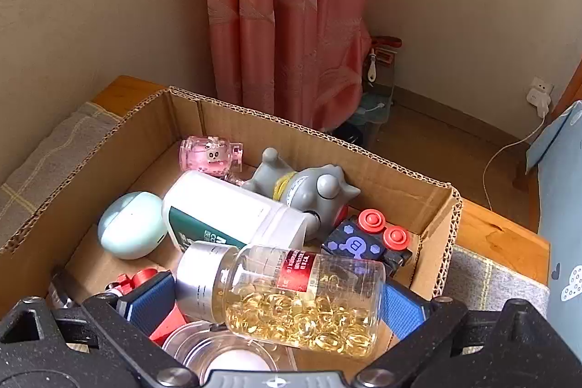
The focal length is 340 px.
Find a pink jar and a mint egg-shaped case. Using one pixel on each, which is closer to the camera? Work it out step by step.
Pink jar: pixel (209, 156), depth ≈ 26.8 cm
Mint egg-shaped case: pixel (131, 224), depth ≈ 22.8 cm
Comparison: 22.8 < 26.8
Closer to the camera: mint egg-shaped case
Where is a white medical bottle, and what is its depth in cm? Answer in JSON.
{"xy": [232, 218], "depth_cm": 19.2}
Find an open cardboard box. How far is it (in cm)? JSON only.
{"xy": [58, 197], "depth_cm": 20.6}
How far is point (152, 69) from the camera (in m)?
0.498
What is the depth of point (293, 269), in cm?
12.5
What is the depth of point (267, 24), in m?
0.502
